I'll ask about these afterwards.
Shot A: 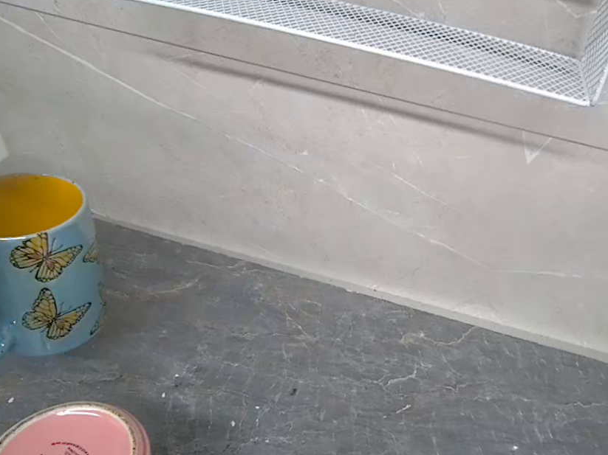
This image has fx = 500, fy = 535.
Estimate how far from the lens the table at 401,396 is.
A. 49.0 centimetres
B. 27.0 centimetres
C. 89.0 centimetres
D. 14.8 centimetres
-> A
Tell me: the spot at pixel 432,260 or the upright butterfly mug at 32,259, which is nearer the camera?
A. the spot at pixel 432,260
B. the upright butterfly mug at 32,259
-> B
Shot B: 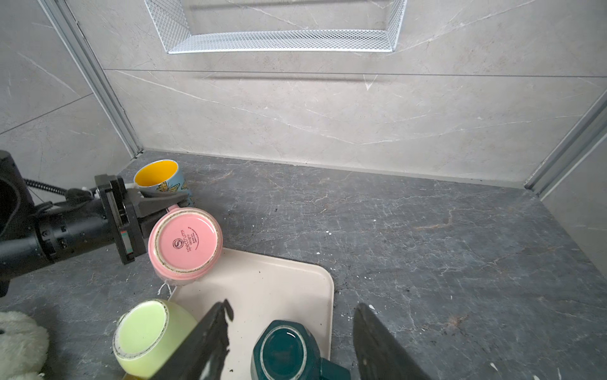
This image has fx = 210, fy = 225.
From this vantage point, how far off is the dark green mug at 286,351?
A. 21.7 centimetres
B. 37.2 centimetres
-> A
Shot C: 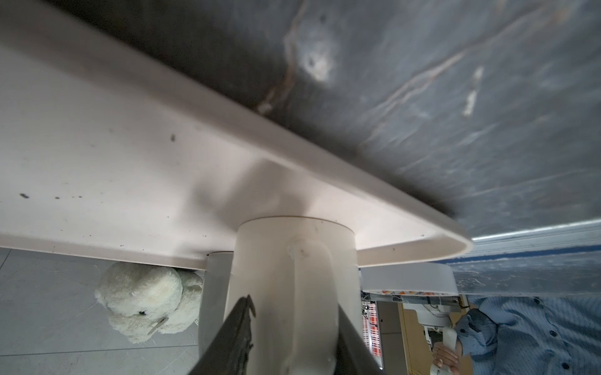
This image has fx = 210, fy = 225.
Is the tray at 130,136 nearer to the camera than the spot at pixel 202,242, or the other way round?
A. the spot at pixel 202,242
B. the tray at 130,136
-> B
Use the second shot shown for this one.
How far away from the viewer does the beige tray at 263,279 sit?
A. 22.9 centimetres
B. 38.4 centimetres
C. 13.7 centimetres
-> B
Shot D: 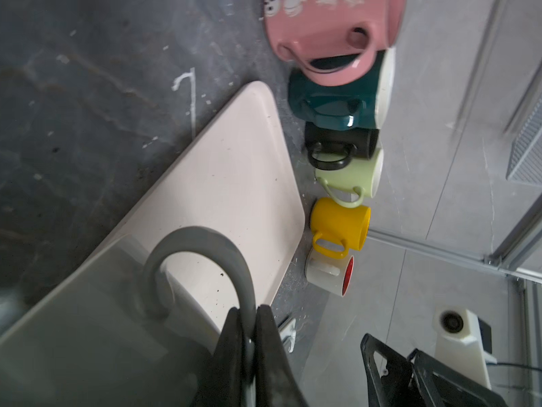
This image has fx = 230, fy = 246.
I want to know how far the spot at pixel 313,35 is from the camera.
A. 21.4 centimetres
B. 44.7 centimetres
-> A
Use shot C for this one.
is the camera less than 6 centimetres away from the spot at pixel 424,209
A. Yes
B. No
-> B
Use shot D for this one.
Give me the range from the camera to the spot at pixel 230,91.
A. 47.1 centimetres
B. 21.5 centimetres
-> B
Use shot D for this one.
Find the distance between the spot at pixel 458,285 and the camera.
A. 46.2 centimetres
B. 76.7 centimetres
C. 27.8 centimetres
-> B
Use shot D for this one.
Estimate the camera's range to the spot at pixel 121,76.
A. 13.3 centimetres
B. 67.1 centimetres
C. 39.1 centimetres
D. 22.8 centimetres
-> A
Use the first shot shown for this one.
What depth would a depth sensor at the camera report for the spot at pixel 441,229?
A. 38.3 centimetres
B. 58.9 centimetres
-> B
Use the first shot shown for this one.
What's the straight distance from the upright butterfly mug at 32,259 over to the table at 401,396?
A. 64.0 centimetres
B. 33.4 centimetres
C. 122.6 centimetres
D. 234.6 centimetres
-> B
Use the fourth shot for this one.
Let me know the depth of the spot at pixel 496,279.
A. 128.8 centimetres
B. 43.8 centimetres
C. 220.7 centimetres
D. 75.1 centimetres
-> D
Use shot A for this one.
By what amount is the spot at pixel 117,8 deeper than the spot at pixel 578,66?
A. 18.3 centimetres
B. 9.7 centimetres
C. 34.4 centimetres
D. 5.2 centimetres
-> A
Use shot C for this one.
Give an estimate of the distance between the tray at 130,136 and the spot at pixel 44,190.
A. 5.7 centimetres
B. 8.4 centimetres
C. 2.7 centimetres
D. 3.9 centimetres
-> B
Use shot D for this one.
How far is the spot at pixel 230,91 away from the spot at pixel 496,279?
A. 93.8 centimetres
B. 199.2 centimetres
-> A
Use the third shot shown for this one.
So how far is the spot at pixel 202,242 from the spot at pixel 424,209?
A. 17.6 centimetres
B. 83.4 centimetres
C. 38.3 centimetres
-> A
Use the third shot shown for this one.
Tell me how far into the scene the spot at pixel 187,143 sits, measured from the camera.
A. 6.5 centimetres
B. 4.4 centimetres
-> A
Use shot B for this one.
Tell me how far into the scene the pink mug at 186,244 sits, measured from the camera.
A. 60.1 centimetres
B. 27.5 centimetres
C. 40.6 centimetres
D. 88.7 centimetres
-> B
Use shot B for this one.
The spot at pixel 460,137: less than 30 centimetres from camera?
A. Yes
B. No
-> B
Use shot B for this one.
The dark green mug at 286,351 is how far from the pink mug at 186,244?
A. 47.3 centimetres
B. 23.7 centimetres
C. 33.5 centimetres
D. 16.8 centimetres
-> D
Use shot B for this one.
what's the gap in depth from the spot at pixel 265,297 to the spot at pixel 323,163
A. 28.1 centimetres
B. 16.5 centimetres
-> A
